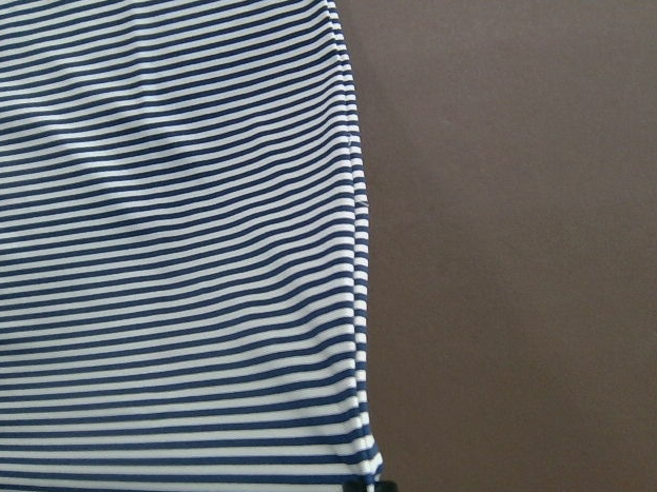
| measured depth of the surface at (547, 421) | 0.228 metres. |
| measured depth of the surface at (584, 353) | 0.227 metres. |
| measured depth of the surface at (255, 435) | 0.198 metres. |
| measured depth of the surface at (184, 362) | 0.221 metres. |
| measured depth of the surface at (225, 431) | 0.202 metres. |
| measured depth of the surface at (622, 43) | 0.232 metres. |
